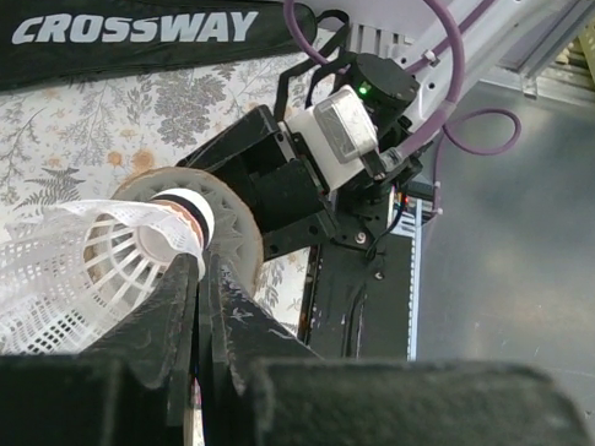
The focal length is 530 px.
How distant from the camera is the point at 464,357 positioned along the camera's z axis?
68.0 centimetres

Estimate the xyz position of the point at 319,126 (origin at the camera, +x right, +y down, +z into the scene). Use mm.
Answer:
(14, -66, 363)

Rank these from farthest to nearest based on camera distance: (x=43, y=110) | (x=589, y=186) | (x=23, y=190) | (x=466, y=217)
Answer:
(x=589, y=186), (x=466, y=217), (x=43, y=110), (x=23, y=190)

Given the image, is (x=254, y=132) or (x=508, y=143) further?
(x=508, y=143)

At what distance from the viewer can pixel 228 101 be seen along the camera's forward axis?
77.2cm

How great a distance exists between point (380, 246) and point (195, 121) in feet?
1.014

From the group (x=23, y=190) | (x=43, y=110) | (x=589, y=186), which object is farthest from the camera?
(x=589, y=186)

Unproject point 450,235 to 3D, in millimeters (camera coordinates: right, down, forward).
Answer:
(203, 16, 755)

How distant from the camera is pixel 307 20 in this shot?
85.4 centimetres

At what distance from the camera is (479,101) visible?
2.898 feet

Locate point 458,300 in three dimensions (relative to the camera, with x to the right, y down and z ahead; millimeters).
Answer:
(199, 98, 713)

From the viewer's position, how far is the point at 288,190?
1.273 ft

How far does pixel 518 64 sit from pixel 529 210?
0.276 meters

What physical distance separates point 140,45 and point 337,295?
18.25 inches

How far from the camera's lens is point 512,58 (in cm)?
91.2

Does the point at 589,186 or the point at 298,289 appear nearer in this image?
the point at 298,289

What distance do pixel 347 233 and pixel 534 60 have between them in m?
0.466

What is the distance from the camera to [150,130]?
72.0 centimetres

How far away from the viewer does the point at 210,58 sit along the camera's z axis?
792 mm

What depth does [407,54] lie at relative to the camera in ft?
1.614

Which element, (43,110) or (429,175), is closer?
(43,110)

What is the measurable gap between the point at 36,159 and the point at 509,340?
2.132ft

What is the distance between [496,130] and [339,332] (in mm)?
427
